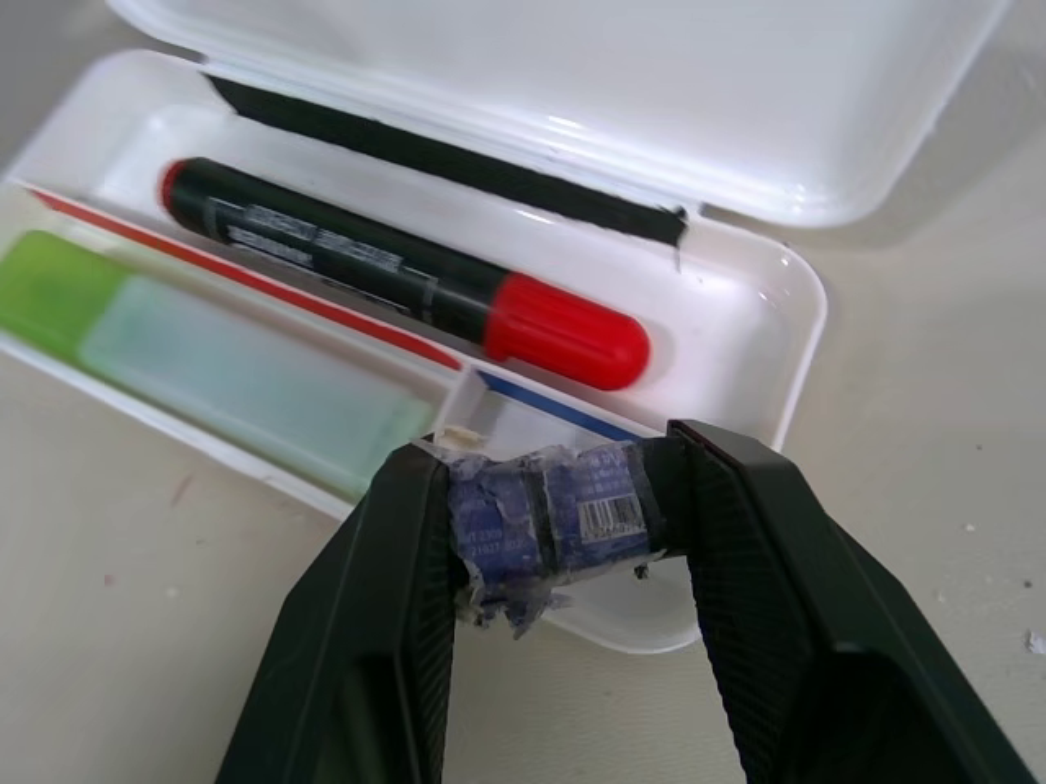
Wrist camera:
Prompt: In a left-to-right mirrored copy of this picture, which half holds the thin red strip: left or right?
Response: right

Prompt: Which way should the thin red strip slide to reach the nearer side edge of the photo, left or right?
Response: left

